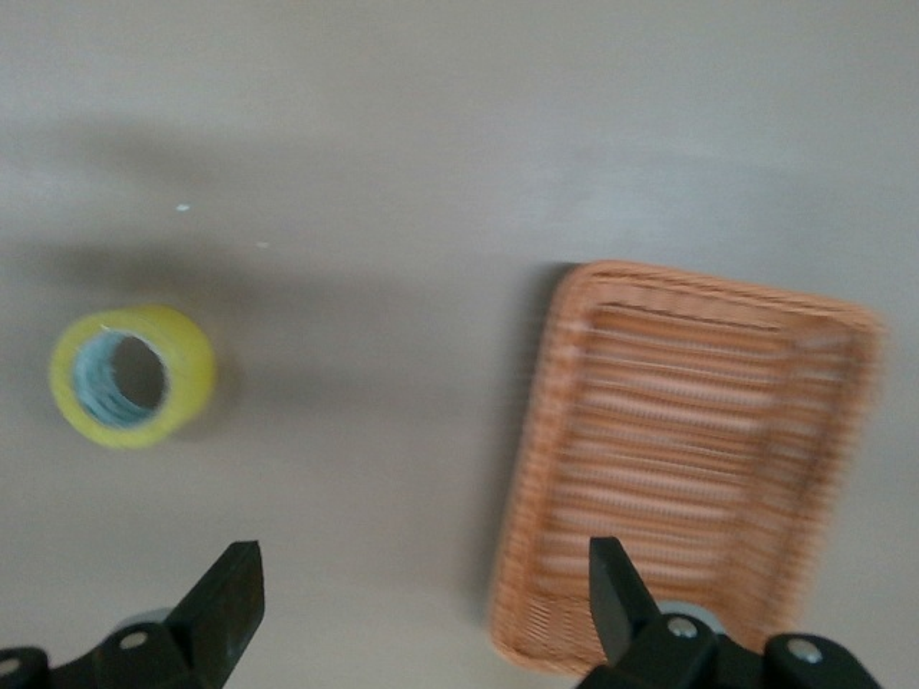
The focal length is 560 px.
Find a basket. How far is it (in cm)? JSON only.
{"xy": [697, 402], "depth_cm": 46.2}
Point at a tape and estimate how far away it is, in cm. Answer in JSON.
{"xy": [88, 394], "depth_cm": 41.8}
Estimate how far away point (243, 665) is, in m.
0.51
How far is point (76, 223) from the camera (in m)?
0.44
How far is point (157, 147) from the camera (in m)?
0.43
